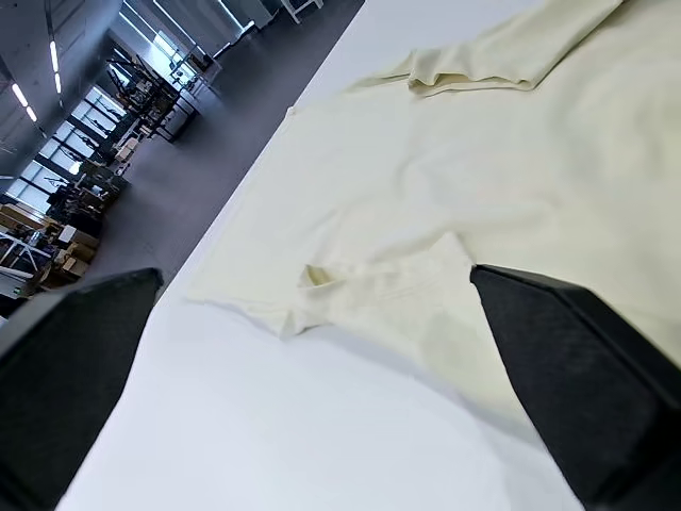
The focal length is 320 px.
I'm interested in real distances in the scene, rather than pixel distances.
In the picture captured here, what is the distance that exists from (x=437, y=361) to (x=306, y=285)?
150 mm

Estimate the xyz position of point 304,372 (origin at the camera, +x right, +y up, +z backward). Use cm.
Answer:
(-2.7, -7.7, -24.4)

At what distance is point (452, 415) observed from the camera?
0.160 meters

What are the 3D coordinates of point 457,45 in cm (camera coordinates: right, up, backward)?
(12.9, 24.7, -35.4)

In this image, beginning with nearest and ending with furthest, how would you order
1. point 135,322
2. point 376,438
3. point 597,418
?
point 597,418, point 135,322, point 376,438

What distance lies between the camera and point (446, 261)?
0.205m

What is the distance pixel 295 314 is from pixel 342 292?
0.054 metres

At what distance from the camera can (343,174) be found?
38.2cm

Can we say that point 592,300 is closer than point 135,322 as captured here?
Yes

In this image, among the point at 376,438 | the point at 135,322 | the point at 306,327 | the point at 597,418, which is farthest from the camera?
the point at 306,327

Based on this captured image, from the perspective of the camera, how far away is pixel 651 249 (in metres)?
0.140

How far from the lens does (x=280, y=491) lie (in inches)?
7.96

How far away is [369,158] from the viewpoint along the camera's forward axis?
36.3 cm

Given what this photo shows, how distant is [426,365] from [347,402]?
0.058m

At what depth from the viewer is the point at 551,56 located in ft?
0.807

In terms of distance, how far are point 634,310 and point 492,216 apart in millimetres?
93

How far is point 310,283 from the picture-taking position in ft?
0.974

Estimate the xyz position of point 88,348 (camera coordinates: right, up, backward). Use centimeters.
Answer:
(-5.3, -1.7, -6.8)

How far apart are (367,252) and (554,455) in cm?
21.1

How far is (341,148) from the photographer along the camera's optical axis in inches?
16.76

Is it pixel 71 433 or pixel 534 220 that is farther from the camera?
pixel 534 220

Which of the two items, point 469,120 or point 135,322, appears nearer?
point 135,322

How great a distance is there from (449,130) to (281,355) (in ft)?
0.821
